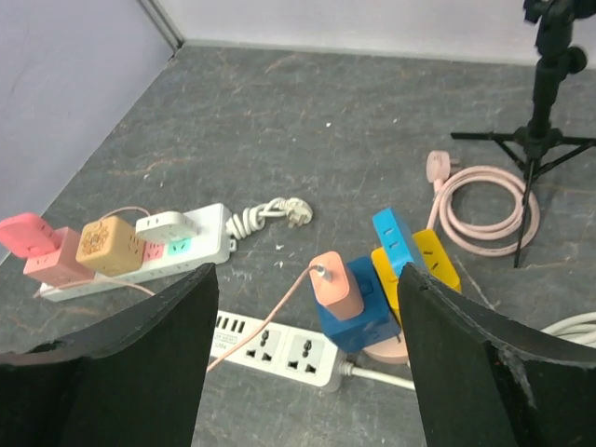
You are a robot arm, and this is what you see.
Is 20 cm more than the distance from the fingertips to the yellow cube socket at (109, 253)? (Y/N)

N

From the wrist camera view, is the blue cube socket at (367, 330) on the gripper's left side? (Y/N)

N

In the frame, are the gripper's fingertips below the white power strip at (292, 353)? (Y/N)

N

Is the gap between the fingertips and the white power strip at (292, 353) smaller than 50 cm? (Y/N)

Y

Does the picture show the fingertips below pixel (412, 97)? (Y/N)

Y

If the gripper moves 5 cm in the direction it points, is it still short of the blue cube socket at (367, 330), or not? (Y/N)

Y

